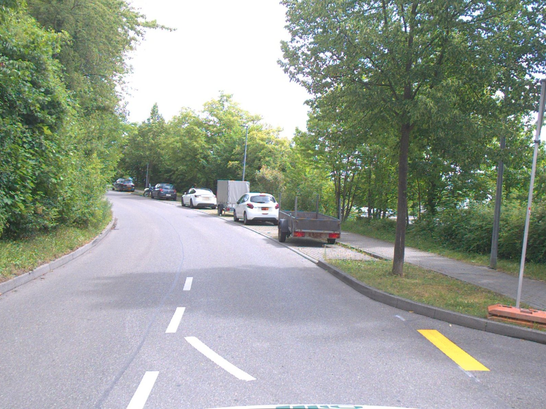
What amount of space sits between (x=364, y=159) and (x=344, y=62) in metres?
15.7

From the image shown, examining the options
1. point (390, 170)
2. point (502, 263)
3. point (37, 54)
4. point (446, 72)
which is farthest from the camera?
point (390, 170)

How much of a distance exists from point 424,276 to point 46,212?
25.9ft

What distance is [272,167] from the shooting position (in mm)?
41940

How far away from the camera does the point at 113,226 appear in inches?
945

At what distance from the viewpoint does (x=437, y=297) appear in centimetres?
820

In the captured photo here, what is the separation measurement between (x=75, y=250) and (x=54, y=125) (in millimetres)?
3350

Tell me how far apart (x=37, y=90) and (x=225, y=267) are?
534 cm

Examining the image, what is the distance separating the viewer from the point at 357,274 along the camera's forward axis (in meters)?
10.5

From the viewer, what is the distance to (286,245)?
1725 centimetres

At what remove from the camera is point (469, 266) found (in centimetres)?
1237

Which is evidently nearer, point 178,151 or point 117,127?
point 117,127

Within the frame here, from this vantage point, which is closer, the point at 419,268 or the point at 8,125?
the point at 8,125

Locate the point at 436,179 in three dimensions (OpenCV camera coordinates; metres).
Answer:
(6.37, -0.95, 21.32)

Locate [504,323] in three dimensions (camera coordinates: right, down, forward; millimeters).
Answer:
(2774, 1358, 6524)

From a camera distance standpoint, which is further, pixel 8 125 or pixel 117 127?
pixel 117 127

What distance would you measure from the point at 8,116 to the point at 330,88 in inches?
247

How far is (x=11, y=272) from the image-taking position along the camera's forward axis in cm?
946

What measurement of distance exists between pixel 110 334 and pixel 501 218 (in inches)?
367

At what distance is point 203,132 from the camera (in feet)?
172

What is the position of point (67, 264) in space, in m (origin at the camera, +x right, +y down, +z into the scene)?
(-4.56, 1.28, 12.40)

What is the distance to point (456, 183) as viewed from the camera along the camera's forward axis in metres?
17.7

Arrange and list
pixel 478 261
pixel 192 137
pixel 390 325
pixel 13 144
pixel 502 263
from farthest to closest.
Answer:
pixel 192 137, pixel 478 261, pixel 502 263, pixel 13 144, pixel 390 325
